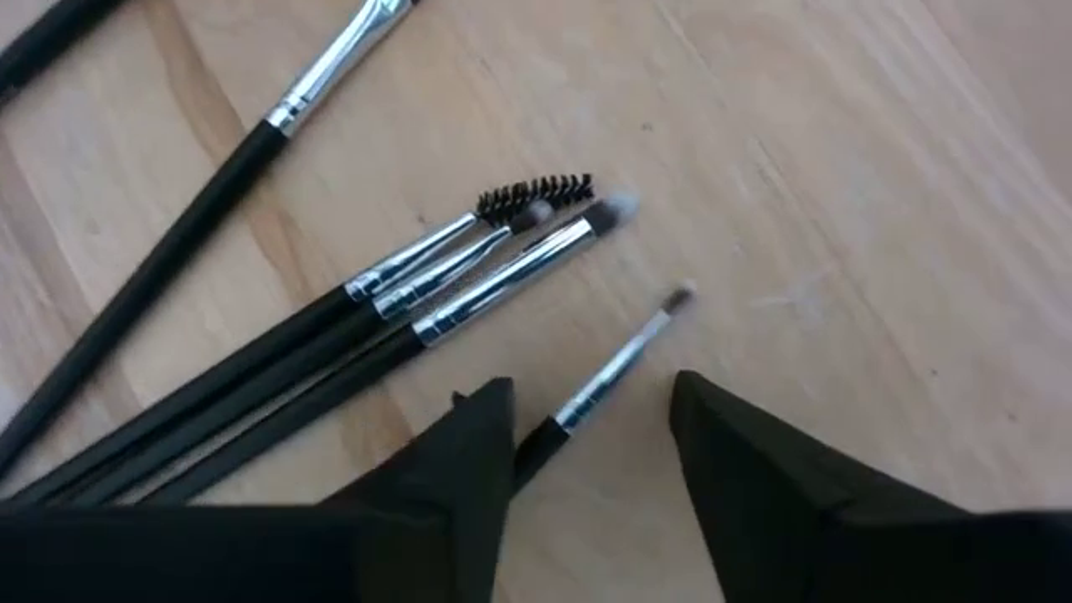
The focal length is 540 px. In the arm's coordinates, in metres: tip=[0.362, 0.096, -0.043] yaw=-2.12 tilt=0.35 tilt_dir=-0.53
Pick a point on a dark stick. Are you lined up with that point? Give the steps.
Dark stick: pixel (27, 59)
Spot straight below the gripper: (589, 392)
Offset right in the picture ≈ -0.125 m
Offset up in the picture ≈ 0.072 m
Picture right, in the arm's axes = (cos(yaw), sin(yaw)) = (cos(-2.12), sin(-2.12)) = (-0.522, -0.853)
Picture up, in the arm's axes = (-sin(yaw), cos(yaw)) = (0.853, -0.522)
Move = offset right · picture right + offset up · picture up = -0.125 · (-0.522, -0.853) + 0.072 · (0.853, -0.522) = (0.127, 0.069) m
New position = tip + move = (0.362, 0.096) + (0.127, 0.069) = (0.489, 0.165) m
Length of the move = √(0.127² + 0.069²) = 0.145 m
Lined up (within 0.02 m)? 0.145 ≥ 0.02, so no
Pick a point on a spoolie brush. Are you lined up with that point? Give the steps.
Spoolie brush: pixel (511, 210)
Spot straight below the gripper: (589, 392)
Offset right in the picture ≈ -0.017 m
Offset up in the picture ≈ 0.038 m
Picture right, in the arm's axes = (cos(yaw), sin(yaw)) = (cos(-2.12), sin(-2.12)) = (-0.522, -0.853)
Picture up, in the arm's axes = (-sin(yaw), cos(yaw)) = (0.853, -0.522)
Move = offset right · picture right + offset up · picture up = -0.017 · (-0.522, -0.853) + 0.038 · (0.853, -0.522) = (0.041, -0.005) m
New position = tip + move = (0.362, 0.096) + (0.041, -0.005) = (0.403, 0.091) m
Length of the move = √(0.041² + (-0.005)²) = 0.041 m
Lined up (within 0.02 m)? 0.041 ≥ 0.02, so no
